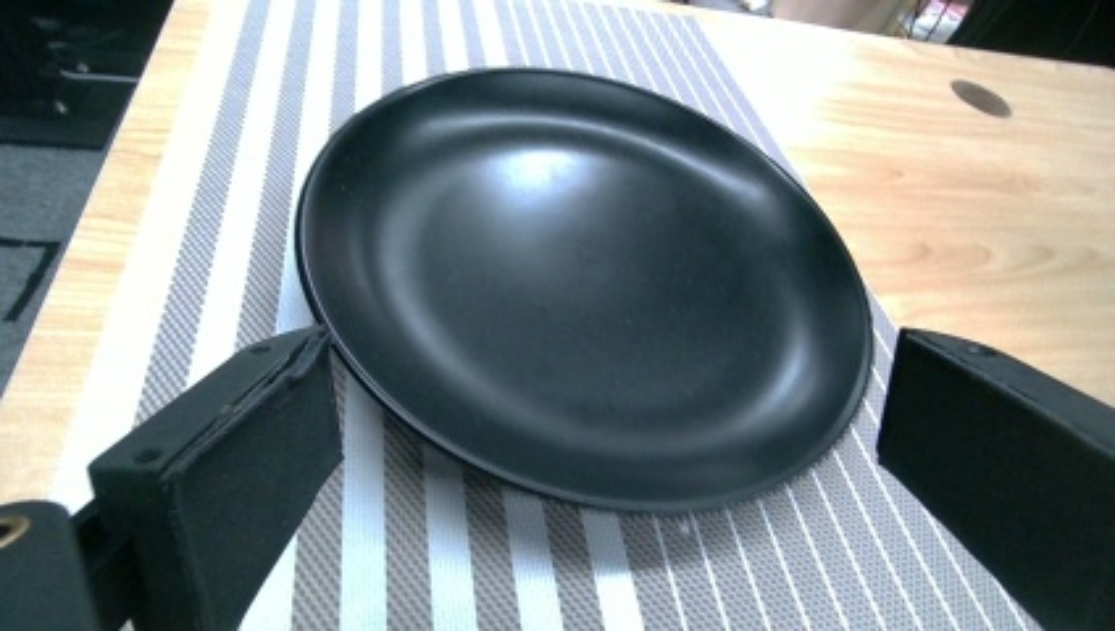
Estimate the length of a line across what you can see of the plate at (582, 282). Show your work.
Real size ≈ 19.7 cm
Edge pixels: (303, 195), (862, 381)
Apparent size = √((862 - 303)² + (381 - 195)²) = 589 px
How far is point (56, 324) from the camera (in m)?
0.173
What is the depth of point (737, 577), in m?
0.172
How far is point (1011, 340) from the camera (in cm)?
26.9
